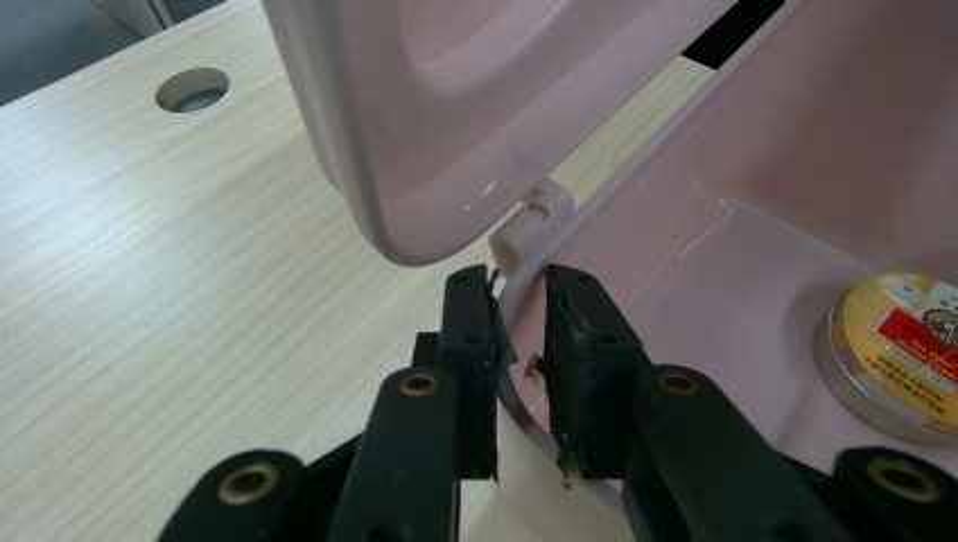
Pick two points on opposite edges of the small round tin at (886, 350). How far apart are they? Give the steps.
Physical span ≈ 7.2 cm
Endpoints: (886, 276), (886, 432)
Span in pixels = 432 - 276 = 156 px
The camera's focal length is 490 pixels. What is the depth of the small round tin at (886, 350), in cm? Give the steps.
Depth = focal length * physical span / span in pixels = 490 * 7.2 / 156 = 22.6 cm
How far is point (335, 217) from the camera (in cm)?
27.8
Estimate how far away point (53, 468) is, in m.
0.206
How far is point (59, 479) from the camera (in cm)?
20.4
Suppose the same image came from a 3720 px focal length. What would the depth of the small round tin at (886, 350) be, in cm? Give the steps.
Depth = focal length * physical span / span in pixels = 3720 * 7.2 / 156 = 171.7 cm
